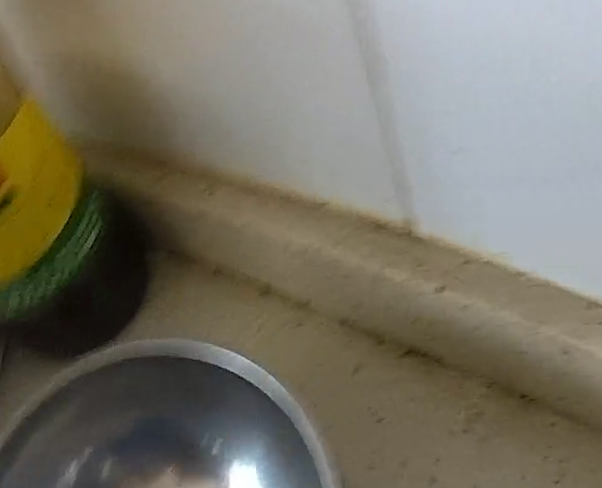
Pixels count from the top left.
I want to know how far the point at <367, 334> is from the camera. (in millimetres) approximately 230 millimetres
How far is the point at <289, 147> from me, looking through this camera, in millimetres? approximately 205 millimetres
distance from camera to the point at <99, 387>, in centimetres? approximately 16.6 centimetres
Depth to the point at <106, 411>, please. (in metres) approximately 0.168 metres
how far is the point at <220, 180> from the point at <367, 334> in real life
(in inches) approximately 2.9 inches
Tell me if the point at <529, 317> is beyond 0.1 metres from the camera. yep
